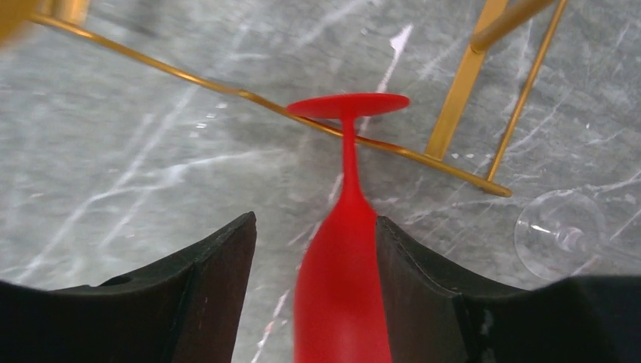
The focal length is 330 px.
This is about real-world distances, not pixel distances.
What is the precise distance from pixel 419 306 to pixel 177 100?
0.747 ft

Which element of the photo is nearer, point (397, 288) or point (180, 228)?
point (397, 288)

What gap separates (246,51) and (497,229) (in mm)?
225

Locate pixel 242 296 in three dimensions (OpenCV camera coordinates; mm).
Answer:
(-32, 45, 126)

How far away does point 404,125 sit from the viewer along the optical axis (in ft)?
0.779

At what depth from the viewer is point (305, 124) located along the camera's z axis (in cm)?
23.7

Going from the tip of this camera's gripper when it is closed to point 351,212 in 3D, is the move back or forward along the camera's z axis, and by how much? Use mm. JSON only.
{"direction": "forward", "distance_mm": 45}

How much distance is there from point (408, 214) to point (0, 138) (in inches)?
12.23

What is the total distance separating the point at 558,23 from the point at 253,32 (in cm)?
21.8

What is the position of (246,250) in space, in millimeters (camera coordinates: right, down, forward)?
(-32, 29, 133)

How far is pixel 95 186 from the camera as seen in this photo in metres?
0.245

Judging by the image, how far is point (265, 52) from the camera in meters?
0.236

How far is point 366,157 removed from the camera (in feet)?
0.786

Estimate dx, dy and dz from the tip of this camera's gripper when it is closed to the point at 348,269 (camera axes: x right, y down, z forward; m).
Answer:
(0.019, 0.032, 0.038)

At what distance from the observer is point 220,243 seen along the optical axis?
0.339ft

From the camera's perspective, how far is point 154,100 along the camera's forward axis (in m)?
0.240

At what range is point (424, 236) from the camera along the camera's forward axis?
9.53 inches

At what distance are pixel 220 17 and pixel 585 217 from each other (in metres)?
0.304

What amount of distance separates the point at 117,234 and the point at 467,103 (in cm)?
27.8

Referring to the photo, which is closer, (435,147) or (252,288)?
(435,147)

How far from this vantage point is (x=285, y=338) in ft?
0.817

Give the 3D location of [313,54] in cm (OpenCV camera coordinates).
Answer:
(-0.9, -9.0, 23.6)

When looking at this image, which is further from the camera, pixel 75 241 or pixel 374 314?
pixel 75 241

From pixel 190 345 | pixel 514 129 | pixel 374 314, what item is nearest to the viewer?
pixel 190 345

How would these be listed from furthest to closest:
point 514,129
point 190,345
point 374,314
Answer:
point 514,129
point 374,314
point 190,345

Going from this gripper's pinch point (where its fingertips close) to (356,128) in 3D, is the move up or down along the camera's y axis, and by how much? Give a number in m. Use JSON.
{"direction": "up", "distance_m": 0.056}

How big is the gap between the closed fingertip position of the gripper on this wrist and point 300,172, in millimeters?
96
